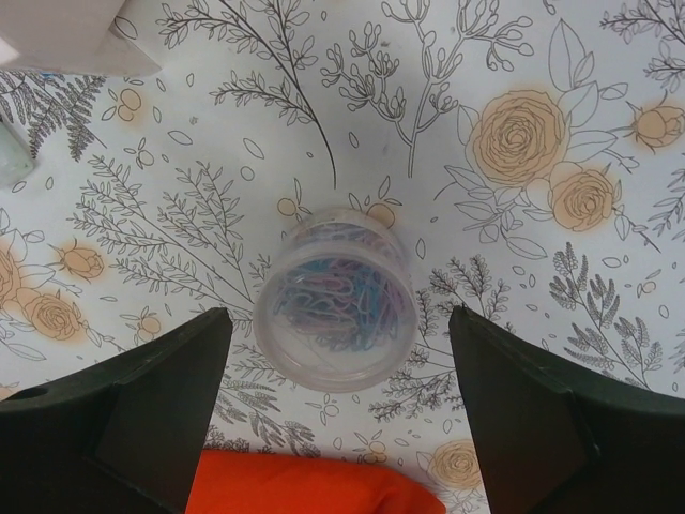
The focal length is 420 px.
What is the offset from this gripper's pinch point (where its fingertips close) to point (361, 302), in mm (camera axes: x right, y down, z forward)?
(8, -4, 10)

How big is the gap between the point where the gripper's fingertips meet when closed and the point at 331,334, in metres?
0.018

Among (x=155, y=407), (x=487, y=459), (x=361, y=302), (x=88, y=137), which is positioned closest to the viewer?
(x=155, y=407)

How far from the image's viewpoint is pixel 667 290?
0.196m

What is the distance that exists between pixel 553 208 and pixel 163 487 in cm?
17.8

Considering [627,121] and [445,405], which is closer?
[627,121]

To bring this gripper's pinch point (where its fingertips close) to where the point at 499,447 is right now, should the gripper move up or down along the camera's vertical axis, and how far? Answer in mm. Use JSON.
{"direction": "down", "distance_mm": 26}

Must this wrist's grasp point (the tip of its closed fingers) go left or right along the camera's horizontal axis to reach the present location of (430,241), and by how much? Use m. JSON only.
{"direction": "right", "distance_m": 0.042}

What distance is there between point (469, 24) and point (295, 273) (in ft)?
0.378

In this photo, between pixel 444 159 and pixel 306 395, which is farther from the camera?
pixel 306 395

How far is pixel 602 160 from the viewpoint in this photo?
0.176 m

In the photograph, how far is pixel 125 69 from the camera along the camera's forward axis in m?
0.159

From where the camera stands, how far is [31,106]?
17.8 cm

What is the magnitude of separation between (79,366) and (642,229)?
29.1 centimetres

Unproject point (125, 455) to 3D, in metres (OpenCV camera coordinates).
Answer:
(-0.041, 0.037, 0.079)

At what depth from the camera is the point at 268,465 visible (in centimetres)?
23.6

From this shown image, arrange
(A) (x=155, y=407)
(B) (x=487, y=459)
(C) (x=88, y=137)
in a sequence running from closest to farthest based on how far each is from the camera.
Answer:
(A) (x=155, y=407), (B) (x=487, y=459), (C) (x=88, y=137)

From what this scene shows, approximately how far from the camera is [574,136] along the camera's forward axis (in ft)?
0.566

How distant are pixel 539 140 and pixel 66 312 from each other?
0.242 metres

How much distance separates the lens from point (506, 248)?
19.2cm

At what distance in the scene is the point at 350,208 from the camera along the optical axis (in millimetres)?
188

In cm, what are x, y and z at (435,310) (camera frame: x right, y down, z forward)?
(4.5, 2.4, 20.6)

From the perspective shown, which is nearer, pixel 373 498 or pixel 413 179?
pixel 413 179

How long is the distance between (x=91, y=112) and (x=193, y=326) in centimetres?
11.9

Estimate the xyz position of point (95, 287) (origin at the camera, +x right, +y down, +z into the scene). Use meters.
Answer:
(-0.124, 0.013, 0.210)

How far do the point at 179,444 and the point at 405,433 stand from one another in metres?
0.161

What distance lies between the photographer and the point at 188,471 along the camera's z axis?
110 mm
